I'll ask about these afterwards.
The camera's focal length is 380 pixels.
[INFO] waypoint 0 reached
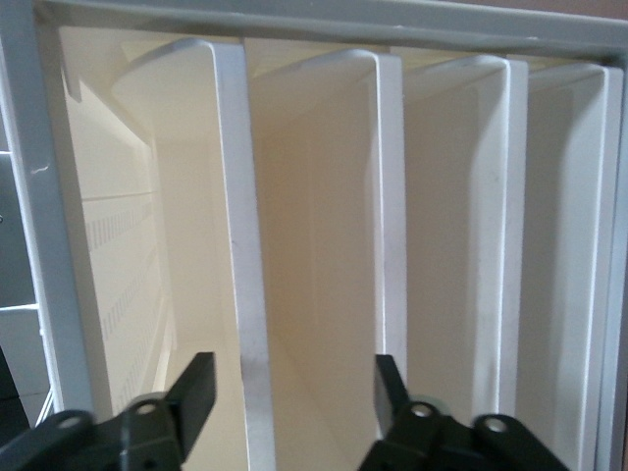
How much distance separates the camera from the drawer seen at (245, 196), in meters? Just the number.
0.138
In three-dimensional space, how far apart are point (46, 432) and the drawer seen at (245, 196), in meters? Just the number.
0.090
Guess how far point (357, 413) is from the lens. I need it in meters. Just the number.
0.233
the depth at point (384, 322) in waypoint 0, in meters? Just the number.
0.173
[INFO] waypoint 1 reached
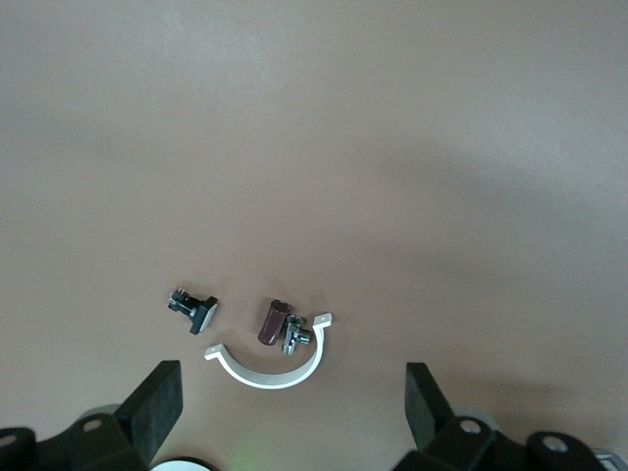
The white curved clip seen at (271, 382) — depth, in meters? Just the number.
0.583
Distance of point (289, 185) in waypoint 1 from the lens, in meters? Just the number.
0.493
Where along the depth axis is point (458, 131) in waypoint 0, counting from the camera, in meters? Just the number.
0.216
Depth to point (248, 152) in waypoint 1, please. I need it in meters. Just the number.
0.481
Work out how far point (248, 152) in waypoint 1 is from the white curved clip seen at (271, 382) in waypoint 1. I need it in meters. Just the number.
0.345
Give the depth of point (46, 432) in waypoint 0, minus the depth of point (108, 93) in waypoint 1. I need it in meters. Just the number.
-0.361
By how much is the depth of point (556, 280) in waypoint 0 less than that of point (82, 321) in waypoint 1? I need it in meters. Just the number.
0.337
